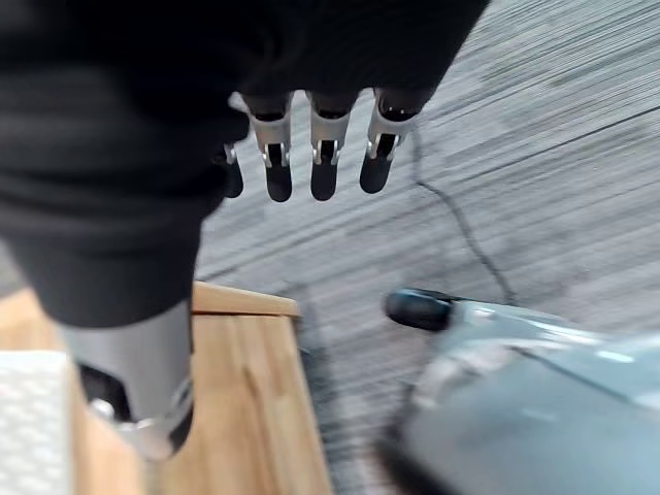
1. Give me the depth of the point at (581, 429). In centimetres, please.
Around 16.4 centimetres.
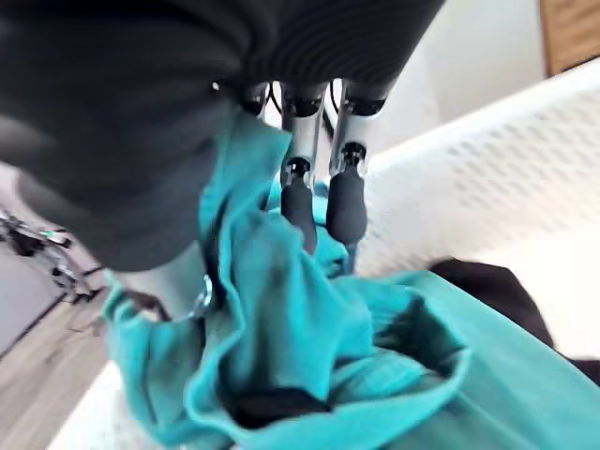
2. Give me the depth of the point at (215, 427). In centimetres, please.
Around 9.8 centimetres.
